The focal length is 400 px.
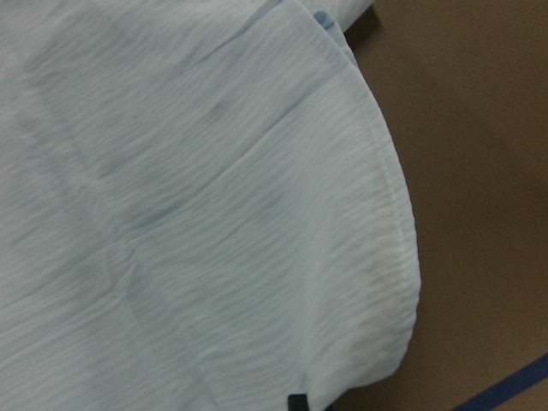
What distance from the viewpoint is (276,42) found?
0.772ft

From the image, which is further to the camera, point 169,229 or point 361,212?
point 169,229

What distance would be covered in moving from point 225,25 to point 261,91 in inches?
1.90

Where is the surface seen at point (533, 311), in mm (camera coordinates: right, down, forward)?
(134, 55, 204)

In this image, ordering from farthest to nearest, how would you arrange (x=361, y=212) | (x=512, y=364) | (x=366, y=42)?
(x=366, y=42) > (x=512, y=364) > (x=361, y=212)

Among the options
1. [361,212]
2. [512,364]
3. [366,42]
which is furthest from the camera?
[366,42]

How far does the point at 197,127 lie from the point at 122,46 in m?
0.073

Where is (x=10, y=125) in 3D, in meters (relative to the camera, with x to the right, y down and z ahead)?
(-0.169, -0.050, 0.252)

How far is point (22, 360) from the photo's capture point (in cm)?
23.7

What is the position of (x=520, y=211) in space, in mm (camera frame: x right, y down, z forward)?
(130, 4, 210)

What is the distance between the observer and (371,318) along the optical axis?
6.35 inches

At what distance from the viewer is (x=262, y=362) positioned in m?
0.199

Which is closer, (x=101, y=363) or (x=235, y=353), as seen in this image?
(x=235, y=353)

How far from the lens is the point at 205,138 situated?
235mm

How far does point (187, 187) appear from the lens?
23.1cm

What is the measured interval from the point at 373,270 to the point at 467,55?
13.9 centimetres

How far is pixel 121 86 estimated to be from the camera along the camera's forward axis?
24.5cm

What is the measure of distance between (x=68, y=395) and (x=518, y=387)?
9.78 inches

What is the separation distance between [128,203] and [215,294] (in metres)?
0.076

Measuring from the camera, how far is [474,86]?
0.716 ft

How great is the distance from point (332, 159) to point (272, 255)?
60mm

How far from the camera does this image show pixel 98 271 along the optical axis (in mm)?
235

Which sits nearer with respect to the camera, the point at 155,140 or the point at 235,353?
the point at 235,353
